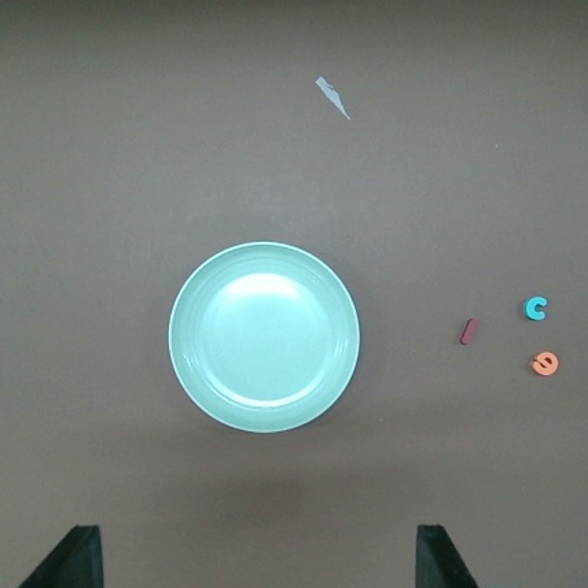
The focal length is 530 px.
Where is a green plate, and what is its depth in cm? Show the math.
Location: (261, 337)
Edge pixels: (169, 353), (357, 321)
Size in the image = sqrt((357 - 169)^2 + (353 - 321)^2) = 191 px
Real size ≈ 19.7 cm
Depth = focal length * real size / size in the image = 530 * 19.7 / 191 = 54.7 cm
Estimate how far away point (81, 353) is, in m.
0.573
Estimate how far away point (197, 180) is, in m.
0.564
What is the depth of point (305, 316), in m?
0.567
